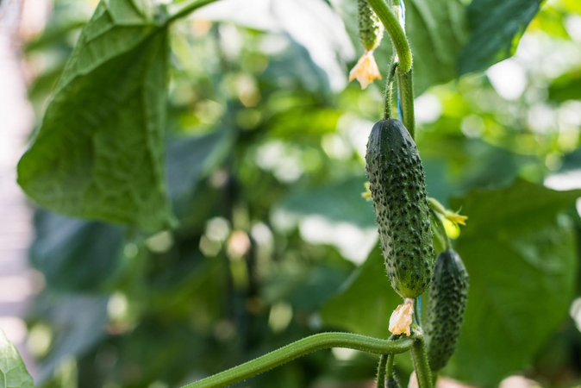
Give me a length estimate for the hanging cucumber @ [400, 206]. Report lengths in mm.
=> 98 millimetres
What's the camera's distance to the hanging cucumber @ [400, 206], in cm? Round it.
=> 48 centimetres
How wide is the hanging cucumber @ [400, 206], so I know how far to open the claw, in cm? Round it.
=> 3 centimetres
